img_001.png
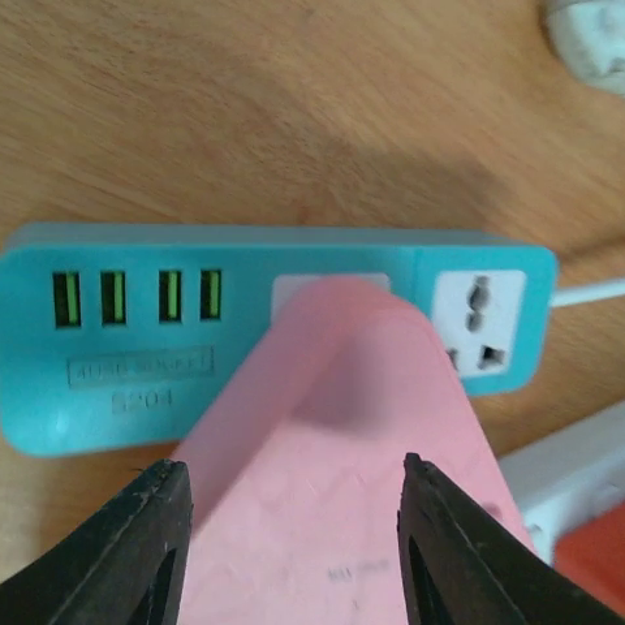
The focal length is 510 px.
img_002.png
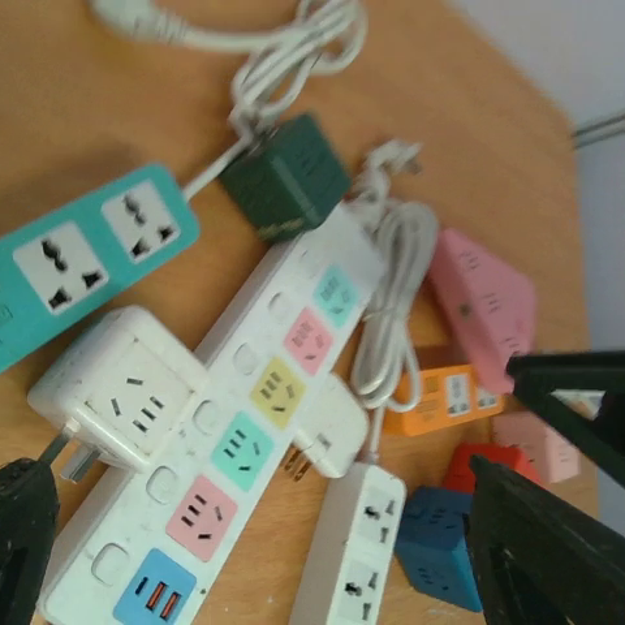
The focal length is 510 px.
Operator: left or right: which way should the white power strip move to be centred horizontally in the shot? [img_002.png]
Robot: right
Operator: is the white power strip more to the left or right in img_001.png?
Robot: right
